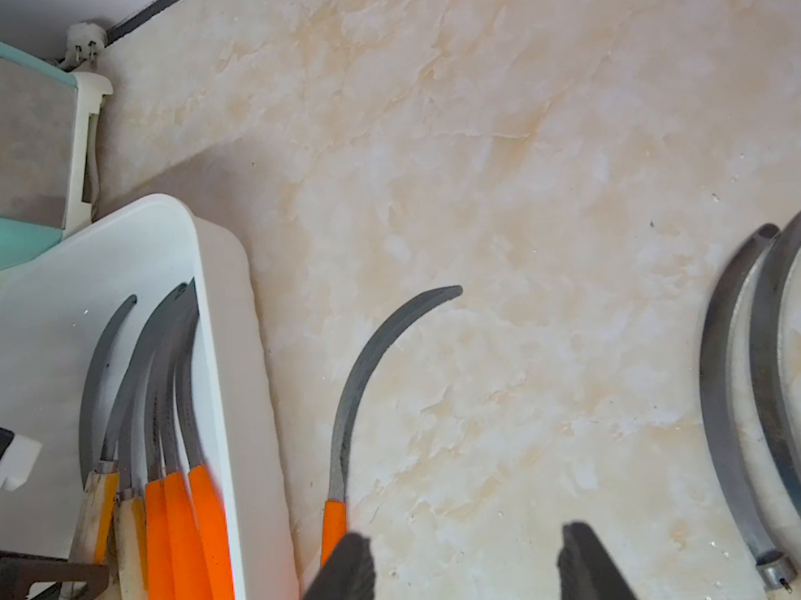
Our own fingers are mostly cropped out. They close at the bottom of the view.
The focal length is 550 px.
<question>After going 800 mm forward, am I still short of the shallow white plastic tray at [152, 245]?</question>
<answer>No</answer>
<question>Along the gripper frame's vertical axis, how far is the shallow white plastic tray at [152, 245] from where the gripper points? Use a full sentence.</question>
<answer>The up/down offset of the shallow white plastic tray at [152, 245] from the tool axis, in the gripper's own frame, is 109 mm down.</answer>
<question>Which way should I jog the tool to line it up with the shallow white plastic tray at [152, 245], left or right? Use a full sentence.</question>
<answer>To center on the shallow white plastic tray at [152, 245], the arm must translate left.</answer>
